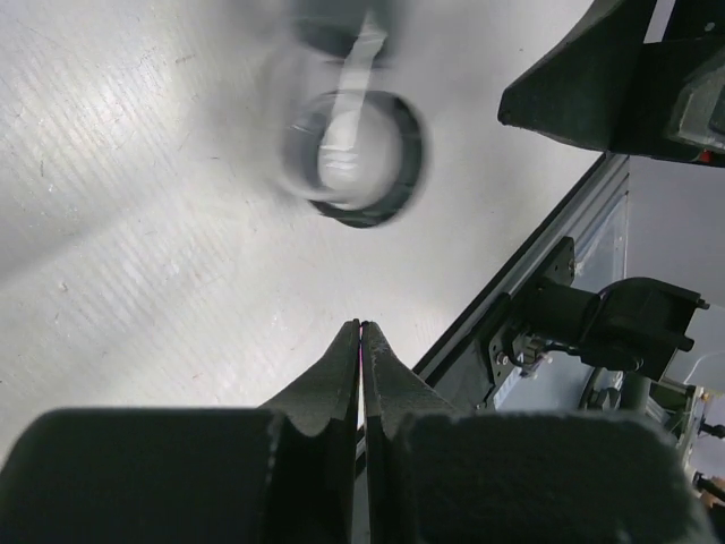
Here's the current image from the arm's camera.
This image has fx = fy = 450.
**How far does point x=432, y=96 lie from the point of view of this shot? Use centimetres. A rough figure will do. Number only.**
31

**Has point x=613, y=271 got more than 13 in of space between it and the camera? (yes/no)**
yes

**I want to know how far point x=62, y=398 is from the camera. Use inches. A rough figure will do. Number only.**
7

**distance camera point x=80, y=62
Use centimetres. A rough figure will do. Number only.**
17

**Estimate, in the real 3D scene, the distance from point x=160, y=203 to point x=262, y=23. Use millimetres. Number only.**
98

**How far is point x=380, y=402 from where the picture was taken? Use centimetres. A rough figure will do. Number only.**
8

